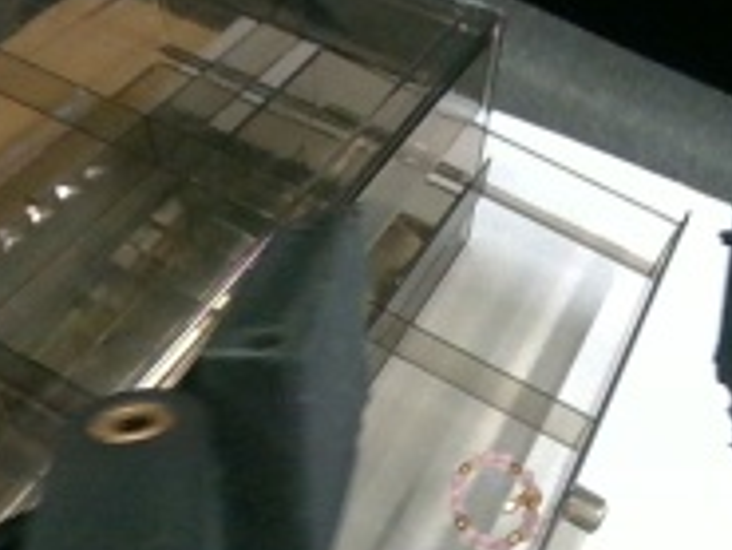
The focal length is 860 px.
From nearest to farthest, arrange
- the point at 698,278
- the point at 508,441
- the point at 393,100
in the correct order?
the point at 393,100
the point at 508,441
the point at 698,278

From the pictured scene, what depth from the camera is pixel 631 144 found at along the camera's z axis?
3.709 feet

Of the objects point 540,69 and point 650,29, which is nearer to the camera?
point 650,29

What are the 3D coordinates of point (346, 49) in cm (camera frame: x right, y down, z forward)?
(-0.6, -7.2, 27.3)

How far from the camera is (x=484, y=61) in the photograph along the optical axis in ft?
0.823

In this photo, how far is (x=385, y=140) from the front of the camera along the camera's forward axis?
0.212m

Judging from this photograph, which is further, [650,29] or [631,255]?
[650,29]

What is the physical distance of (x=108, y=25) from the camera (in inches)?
11.43

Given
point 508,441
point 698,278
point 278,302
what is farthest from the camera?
point 698,278

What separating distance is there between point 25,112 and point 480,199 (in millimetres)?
160

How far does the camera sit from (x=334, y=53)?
0.276m

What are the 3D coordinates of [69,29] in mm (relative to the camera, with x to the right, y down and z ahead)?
(-92, -77, 277)

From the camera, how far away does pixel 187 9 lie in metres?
0.300

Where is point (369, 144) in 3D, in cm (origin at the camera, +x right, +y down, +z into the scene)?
(0.2, -3.2, 21.2)

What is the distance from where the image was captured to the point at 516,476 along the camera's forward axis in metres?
0.265

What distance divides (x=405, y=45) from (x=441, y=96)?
0.039 metres

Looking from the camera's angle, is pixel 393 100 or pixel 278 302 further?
pixel 393 100

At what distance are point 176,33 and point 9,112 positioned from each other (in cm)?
6.6

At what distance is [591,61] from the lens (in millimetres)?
1238

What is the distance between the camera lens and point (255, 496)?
7.9cm

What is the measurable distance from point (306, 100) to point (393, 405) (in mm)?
106
